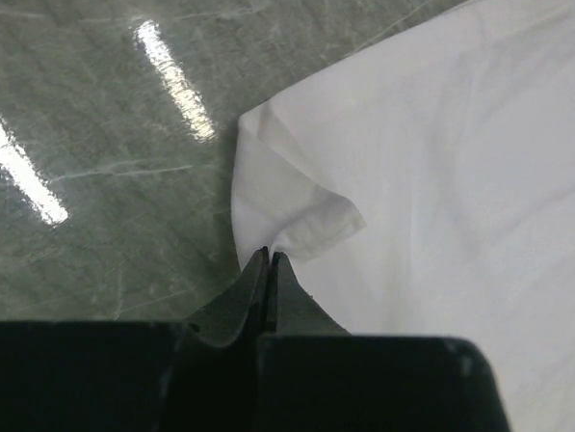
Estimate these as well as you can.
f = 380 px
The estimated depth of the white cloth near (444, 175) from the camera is 24 centimeters.
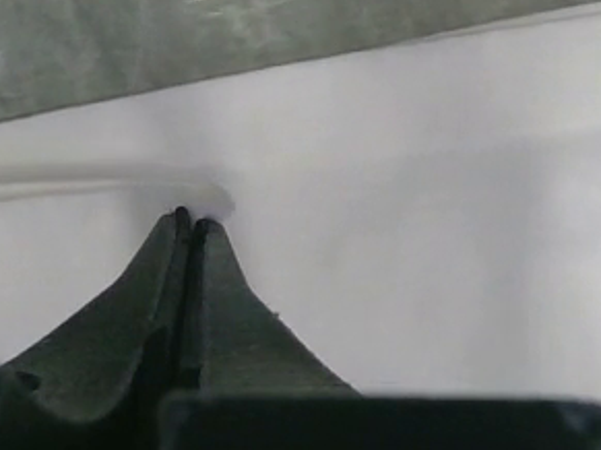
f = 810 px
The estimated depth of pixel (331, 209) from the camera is 19 centimeters.
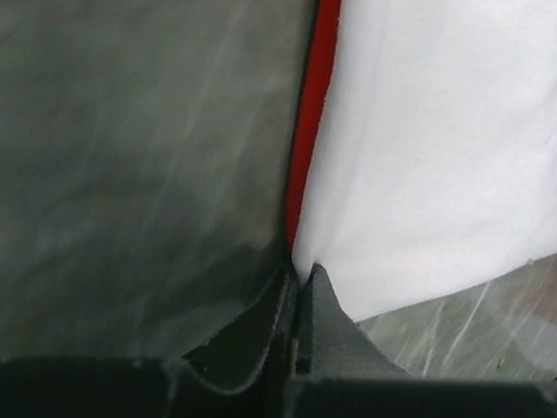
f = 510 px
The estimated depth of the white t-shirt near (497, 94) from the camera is 17 centimeters.
